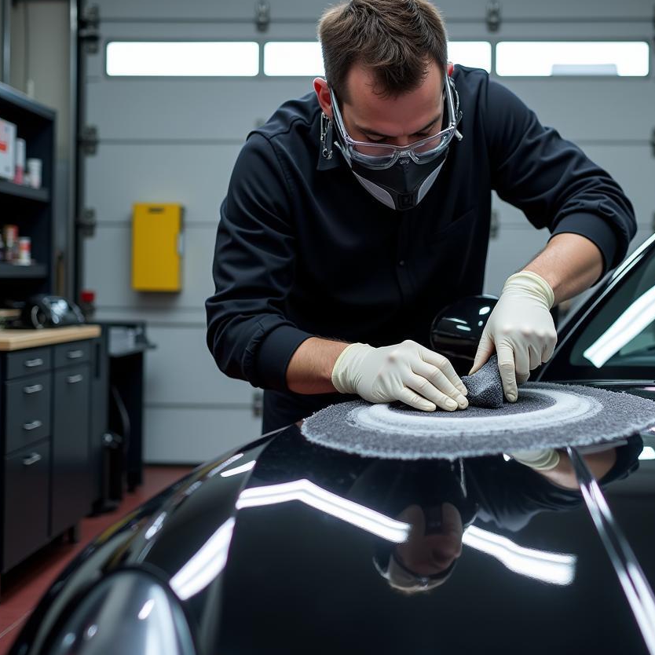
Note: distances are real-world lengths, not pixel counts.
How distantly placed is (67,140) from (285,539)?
501 cm

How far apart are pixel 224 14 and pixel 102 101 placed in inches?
40.8

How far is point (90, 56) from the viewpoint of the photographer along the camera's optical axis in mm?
5089

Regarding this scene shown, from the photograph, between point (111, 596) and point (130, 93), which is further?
point (130, 93)

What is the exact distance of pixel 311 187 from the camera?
1576mm

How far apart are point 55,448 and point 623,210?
2736mm

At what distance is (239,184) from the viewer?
1551mm

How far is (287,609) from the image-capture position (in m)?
0.59

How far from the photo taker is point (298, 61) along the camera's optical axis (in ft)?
16.2

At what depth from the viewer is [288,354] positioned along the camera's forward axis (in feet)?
4.39

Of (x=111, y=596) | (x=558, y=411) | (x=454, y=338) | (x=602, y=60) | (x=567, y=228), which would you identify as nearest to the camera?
(x=111, y=596)

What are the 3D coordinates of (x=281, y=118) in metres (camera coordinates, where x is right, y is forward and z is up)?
(-0.10, 1.64, 0.47)

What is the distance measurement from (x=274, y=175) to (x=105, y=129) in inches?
156

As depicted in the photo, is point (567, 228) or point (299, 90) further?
point (299, 90)

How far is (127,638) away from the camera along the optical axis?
59cm

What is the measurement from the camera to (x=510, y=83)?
486 centimetres

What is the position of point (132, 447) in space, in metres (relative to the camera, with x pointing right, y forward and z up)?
(-1.21, 4.57, -0.75)

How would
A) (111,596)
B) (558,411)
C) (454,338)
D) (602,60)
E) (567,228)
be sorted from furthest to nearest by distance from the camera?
1. (602,60)
2. (567,228)
3. (454,338)
4. (558,411)
5. (111,596)

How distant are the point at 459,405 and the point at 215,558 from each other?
511mm

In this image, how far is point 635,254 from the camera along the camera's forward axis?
1.43m

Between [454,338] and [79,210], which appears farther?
[79,210]

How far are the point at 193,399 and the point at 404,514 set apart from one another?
4435 millimetres

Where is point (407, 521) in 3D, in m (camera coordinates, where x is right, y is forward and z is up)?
(0.08, 0.70, -0.19)
